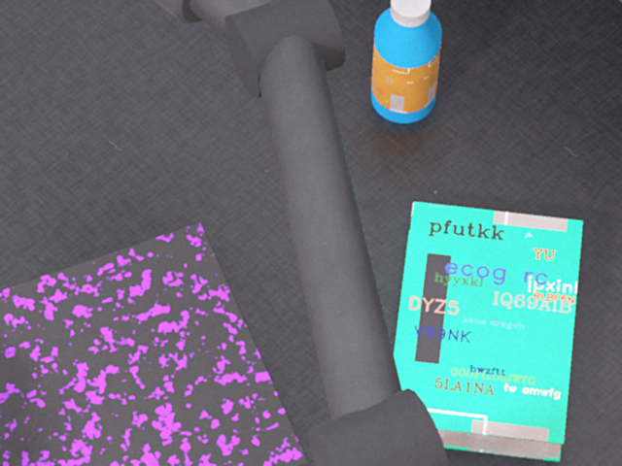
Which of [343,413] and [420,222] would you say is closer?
[343,413]

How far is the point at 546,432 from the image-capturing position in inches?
76.59

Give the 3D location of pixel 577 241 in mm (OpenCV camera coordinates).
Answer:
(203, 6, 2028)

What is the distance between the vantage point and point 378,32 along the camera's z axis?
2.045 meters

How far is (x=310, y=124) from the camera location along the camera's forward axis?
5.699 ft

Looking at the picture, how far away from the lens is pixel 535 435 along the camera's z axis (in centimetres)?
194.4

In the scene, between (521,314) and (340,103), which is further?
(340,103)

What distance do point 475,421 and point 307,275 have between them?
1.075ft

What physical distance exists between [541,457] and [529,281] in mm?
137

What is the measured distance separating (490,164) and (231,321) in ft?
0.812

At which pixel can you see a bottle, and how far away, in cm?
(405, 61), 204.2 cm

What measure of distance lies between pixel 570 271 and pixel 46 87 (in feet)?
1.471

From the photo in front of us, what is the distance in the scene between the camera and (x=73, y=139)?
2105 mm

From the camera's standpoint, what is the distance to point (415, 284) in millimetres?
2007

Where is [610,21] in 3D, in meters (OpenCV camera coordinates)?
(0.245, -0.172, 2.170)

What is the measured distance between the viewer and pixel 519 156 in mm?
2102

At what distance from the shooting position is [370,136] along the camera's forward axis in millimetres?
2110

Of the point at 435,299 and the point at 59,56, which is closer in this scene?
the point at 435,299
